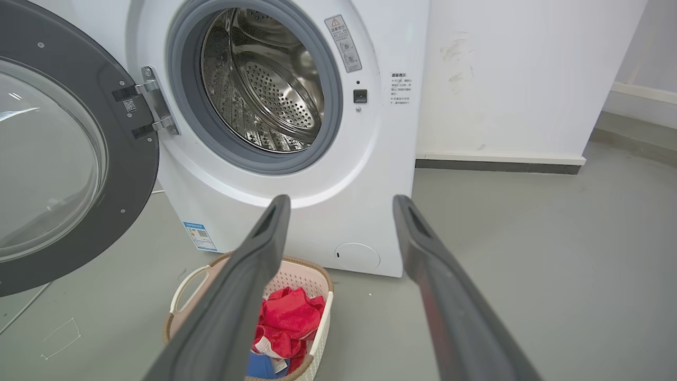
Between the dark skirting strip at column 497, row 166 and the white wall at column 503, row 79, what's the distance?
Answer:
about 34.3 centimetres
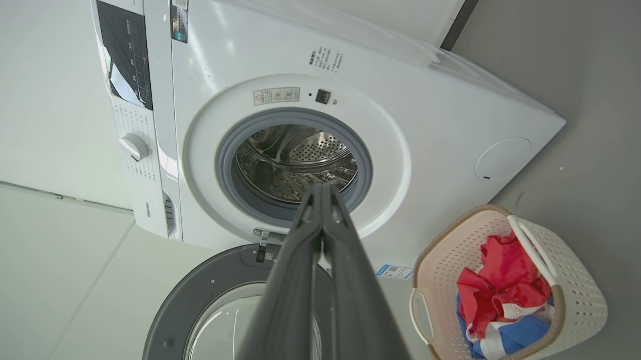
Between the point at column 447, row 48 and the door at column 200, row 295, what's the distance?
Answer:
about 111.9 centimetres
